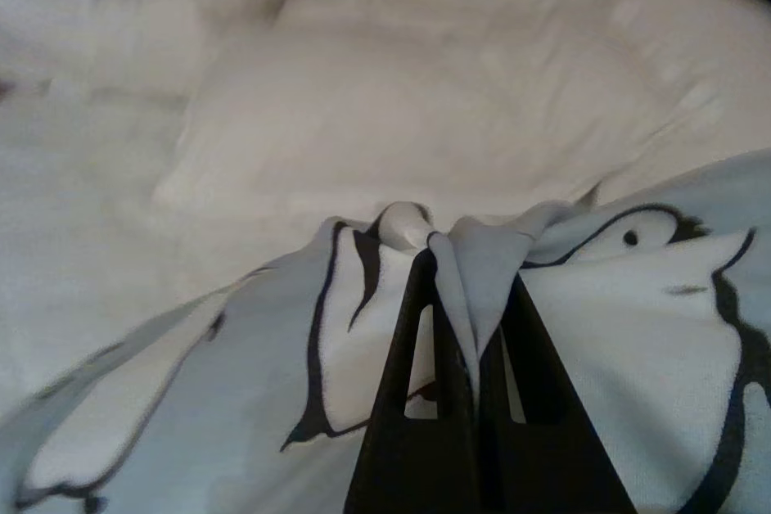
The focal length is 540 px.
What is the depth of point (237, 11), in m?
0.92
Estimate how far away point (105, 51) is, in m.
0.85
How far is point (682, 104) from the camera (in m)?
0.71
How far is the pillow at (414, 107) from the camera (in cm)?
75.8
